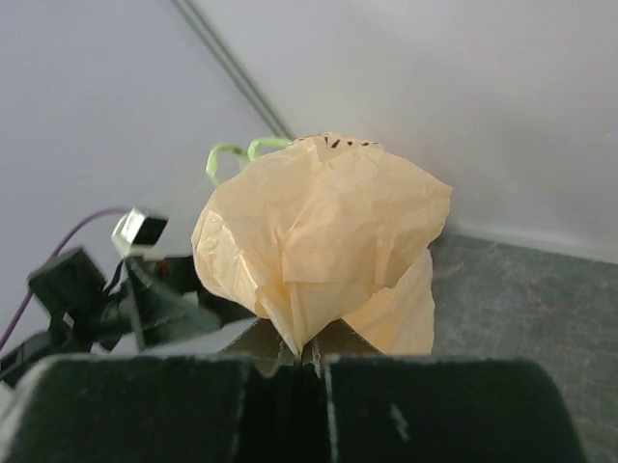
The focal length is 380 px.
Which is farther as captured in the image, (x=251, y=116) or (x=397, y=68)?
(x=251, y=116)

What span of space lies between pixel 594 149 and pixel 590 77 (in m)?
0.096

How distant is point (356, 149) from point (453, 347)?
0.515 meters

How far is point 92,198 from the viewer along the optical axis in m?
0.687

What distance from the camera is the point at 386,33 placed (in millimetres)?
499

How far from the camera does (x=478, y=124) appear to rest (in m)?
0.523

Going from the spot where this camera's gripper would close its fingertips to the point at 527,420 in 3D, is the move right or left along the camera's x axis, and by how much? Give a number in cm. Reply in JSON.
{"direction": "right", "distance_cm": 2.0}

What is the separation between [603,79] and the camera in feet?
1.248

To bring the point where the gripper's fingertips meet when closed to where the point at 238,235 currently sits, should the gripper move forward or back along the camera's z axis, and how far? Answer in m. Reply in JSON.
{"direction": "back", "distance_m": 0.035}

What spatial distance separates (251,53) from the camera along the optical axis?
730 millimetres

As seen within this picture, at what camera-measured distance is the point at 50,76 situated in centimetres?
62.2

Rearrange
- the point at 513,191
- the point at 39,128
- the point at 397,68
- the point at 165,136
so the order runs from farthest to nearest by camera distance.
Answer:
the point at 165,136, the point at 39,128, the point at 513,191, the point at 397,68

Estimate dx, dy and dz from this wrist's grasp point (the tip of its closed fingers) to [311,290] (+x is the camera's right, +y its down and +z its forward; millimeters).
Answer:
(3, -5, -47)

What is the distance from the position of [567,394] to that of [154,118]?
2.582 feet

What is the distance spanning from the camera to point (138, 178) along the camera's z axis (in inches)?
28.61

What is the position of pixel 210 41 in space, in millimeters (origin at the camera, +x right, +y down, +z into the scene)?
(-194, -380, 746)

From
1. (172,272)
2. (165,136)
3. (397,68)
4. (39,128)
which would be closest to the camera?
(172,272)

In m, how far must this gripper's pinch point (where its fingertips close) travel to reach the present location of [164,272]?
0.339

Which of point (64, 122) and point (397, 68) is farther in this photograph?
point (64, 122)

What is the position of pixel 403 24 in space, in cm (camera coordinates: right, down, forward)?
(12.1, -26.3, 47.4)

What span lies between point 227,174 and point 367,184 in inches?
28.98

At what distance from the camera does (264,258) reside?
10.8cm

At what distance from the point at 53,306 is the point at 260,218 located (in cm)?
40.2

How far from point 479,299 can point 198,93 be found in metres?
0.654

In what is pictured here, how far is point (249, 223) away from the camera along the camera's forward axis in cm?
11.8

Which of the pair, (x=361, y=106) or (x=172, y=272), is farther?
(x=361, y=106)

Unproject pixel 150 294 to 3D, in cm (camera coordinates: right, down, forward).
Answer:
(-16.0, 6.3, 38.3)
